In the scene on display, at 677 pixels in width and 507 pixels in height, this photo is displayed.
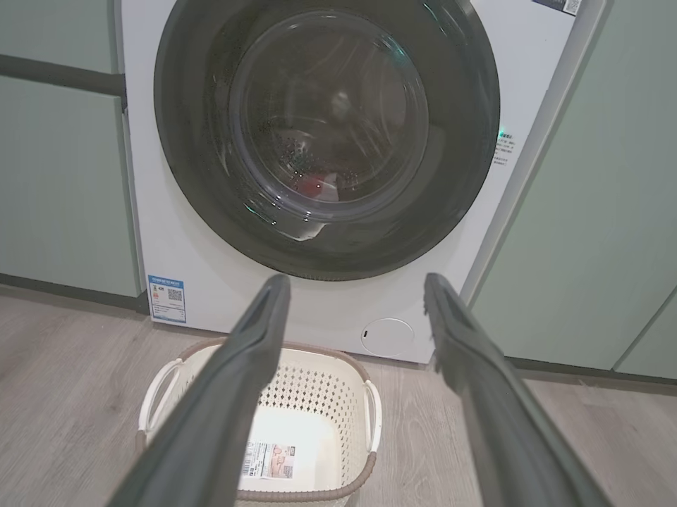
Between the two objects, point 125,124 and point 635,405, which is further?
point 635,405

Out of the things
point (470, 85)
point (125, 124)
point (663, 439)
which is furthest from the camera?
point (663, 439)

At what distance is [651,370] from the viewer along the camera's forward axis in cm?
78.3

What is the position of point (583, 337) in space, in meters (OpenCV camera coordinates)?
(0.548, 0.190, 0.732)

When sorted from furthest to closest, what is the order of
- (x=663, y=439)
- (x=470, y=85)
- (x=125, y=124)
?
(x=663, y=439), (x=125, y=124), (x=470, y=85)

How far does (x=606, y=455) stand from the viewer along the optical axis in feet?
2.24

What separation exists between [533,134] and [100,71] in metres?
0.66

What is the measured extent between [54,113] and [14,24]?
12.6cm

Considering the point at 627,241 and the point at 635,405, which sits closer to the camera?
the point at 627,241

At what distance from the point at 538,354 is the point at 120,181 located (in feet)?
3.01

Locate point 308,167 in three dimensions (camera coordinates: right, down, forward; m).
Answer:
(-0.050, -0.147, 0.591)

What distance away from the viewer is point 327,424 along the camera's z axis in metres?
0.64

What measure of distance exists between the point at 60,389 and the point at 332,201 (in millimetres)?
600

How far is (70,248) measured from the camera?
2.275ft

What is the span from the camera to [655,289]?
2.147 ft

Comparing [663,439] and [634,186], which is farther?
[663,439]

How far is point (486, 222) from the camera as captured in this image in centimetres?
58.5

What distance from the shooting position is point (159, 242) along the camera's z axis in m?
0.66

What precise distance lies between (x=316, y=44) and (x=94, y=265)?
1.953 feet

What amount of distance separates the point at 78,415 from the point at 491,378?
0.76m

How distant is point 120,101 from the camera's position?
53.9 centimetres

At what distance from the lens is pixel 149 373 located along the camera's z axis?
0.70 metres

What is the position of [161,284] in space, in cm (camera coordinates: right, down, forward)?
(-35.1, 6.2, 71.7)
